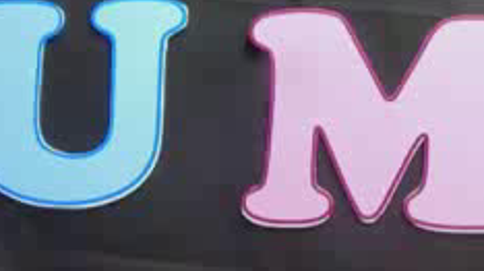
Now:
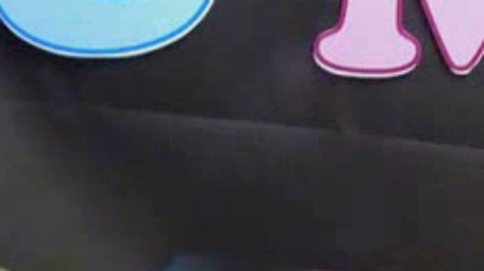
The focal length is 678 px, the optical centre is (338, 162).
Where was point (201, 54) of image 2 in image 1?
[147, 208]
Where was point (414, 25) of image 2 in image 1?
[327, 182]
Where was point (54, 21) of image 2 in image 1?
[23, 175]
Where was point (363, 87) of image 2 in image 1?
[284, 235]
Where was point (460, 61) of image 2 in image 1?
[367, 211]
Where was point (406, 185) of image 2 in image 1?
out of view
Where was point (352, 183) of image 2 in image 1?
out of view
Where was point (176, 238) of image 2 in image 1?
out of view
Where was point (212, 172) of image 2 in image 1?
out of view
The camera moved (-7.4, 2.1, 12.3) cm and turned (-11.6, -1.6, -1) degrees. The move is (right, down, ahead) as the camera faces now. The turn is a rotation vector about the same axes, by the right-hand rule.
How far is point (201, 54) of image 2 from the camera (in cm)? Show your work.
In image 1: (147, 208)
Lens distortion: too large to triangulate
Depth ≈ 72.3 cm
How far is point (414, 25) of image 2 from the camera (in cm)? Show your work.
In image 1: (327, 182)
Lens distortion: too large to triangulate
Depth ≈ 72.9 cm
